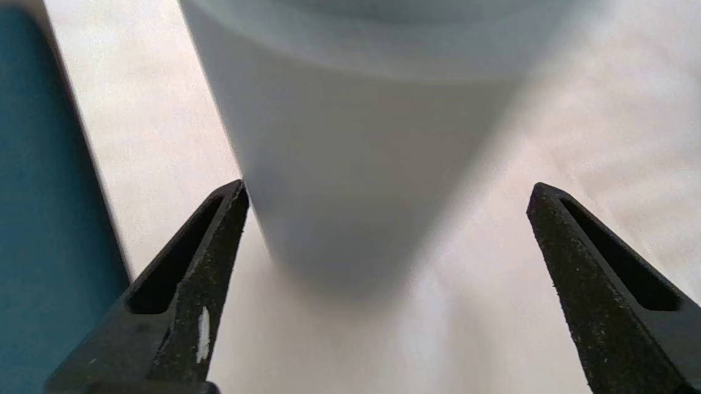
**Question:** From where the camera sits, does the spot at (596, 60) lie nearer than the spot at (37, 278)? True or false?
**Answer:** True.

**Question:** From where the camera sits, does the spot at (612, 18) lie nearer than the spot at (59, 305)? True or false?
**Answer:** True.

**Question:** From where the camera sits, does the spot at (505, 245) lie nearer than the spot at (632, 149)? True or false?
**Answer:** True.

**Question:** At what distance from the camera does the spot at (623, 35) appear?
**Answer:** The spot at (623, 35) has a depth from the camera of 27.6 centimetres.

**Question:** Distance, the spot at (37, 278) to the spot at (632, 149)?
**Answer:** The Euclidean distance from the spot at (37, 278) to the spot at (632, 149) measures 57.9 centimetres.

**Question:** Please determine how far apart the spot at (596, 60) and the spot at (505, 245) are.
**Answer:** The distance of the spot at (596, 60) from the spot at (505, 245) is about 16.5 centimetres.

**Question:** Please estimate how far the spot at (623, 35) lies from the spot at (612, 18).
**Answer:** Straight-line distance, the spot at (623, 35) to the spot at (612, 18): 2.0 centimetres.

